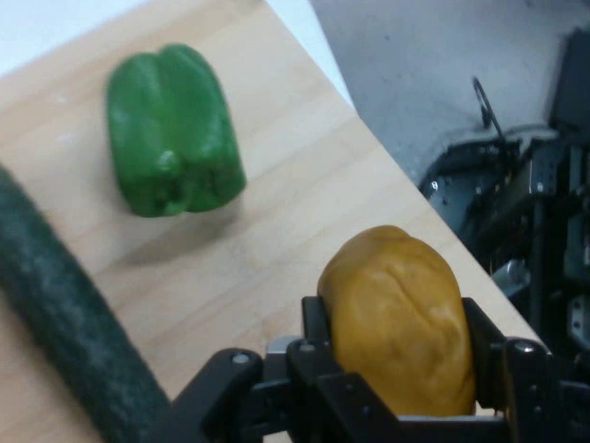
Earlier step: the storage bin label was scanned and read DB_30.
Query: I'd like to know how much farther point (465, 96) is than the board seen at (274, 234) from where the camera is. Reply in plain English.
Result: Point (465, 96) sits 27.9 inches further back.
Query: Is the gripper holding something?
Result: Yes, there is an item between its jaws.
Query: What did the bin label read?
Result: DB_30
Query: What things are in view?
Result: A green pepper, a dark green cucumber, a yellow-brown rounded item, a wooden board, a black gripper and some black equipment are in view.
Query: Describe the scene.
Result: A black gripper holds a rounded yellow-brown item over a light wooden surface. A green pepper and a long dark green cucumber lie on the surface. Black equipment stands on a grey area to the right.
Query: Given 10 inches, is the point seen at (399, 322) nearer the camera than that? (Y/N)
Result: Y
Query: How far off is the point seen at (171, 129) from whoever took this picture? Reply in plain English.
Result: Depth: 10.7 inches.
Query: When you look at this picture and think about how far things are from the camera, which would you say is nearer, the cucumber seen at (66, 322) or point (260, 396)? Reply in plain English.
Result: Point (260, 396) is closer to the camera.
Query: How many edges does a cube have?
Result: Twelve edges
